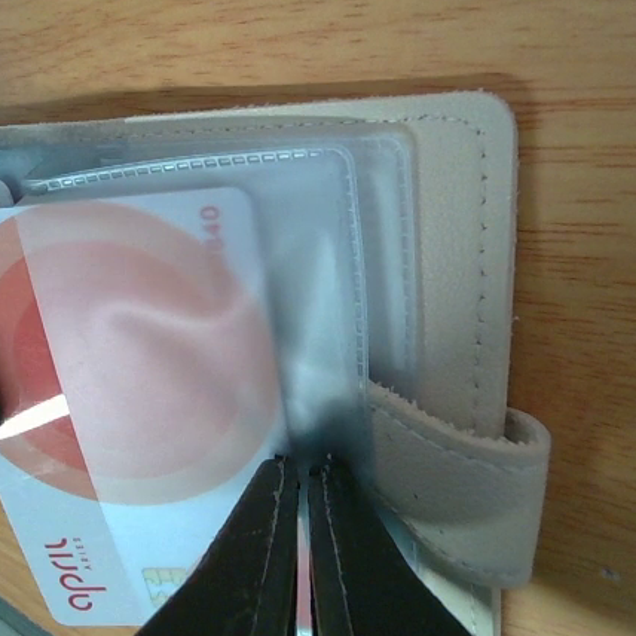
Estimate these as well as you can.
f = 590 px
Input: Could you tell me how far to the left or right the pale stitched sleeve at pixel <453, 226> is from the fingers?
Output: Right 1.8cm.
Input: What planar move lines the claw up with the red disc at pixel <112, 361>, no forward motion?
Output: Left 3.1cm; up 2.0cm.
Input: What is the depth gap between the gripper fingertips and the red disc at pixel <112, 361>, along the approach direction only?
Output: Approximately 0.7cm.
Input: up or down, gripper frame, gripper line to the pale stitched sleeve at pixel <453, 226>, how far
Output: Up 4.7cm.
